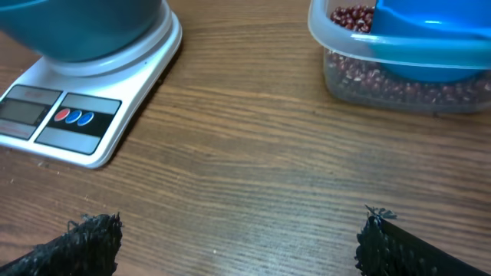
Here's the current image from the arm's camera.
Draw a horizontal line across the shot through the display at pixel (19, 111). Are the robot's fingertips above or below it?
below
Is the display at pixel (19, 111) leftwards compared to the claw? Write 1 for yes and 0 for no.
1
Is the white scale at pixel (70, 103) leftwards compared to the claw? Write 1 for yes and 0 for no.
1
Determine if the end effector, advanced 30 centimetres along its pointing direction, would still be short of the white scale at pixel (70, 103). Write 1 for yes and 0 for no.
0
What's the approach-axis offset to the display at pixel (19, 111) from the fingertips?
154 millimetres
